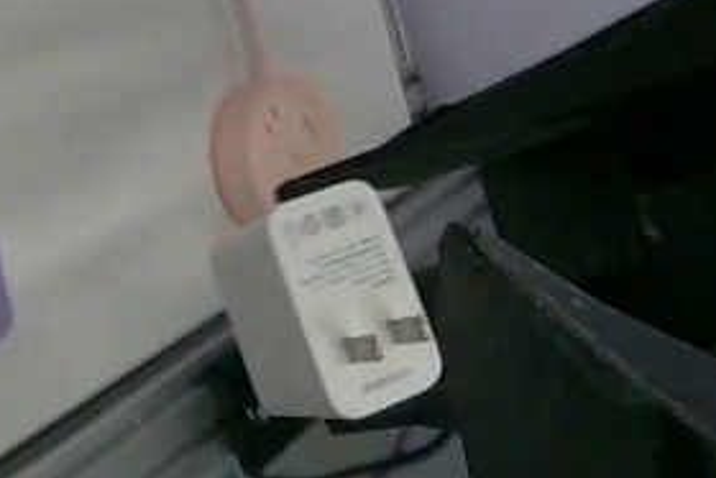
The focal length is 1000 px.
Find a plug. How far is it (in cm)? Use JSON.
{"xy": [328, 315], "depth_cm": 23.8}
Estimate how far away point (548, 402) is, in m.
0.100
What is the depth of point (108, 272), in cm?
51.2
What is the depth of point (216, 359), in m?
0.562
